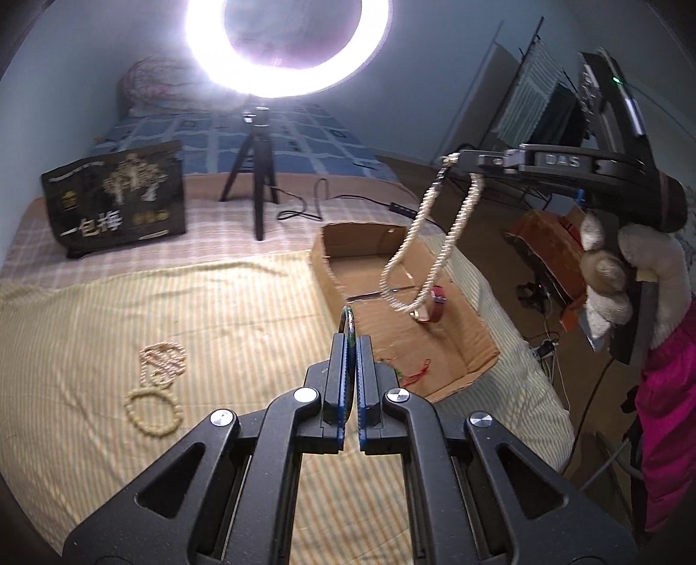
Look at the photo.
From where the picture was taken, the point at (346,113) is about 157.9 centimetres away.
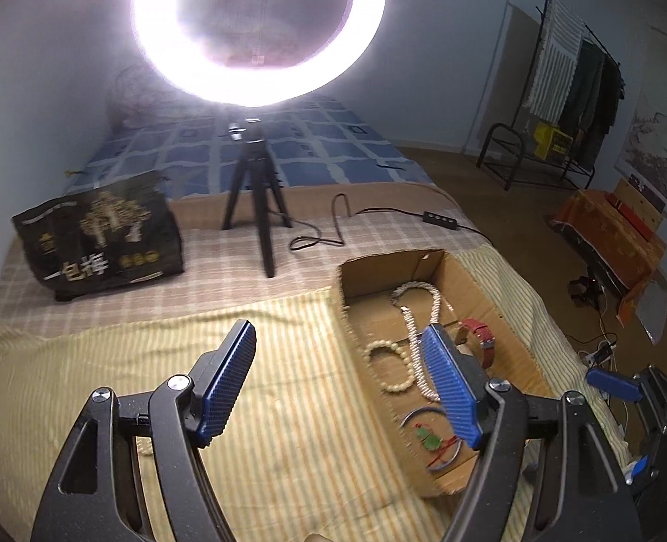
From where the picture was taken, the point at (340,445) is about 23.8 centimetres away.
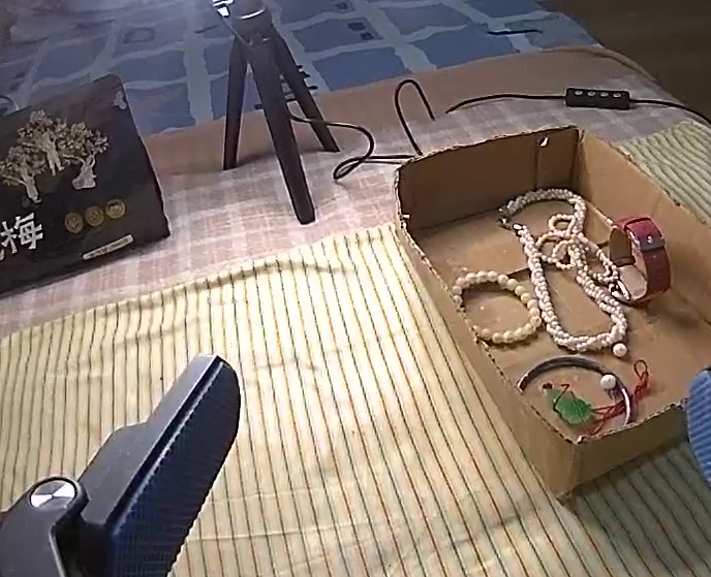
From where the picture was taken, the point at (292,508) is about 34.4 centimetres away.
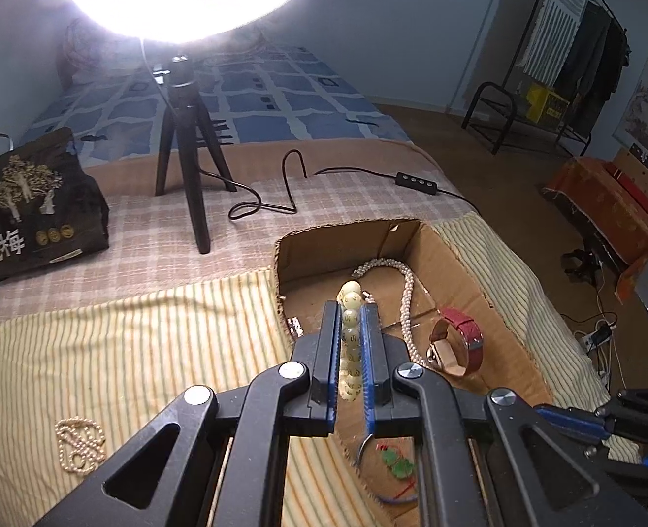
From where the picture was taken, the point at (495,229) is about 104.6 centimetres away.
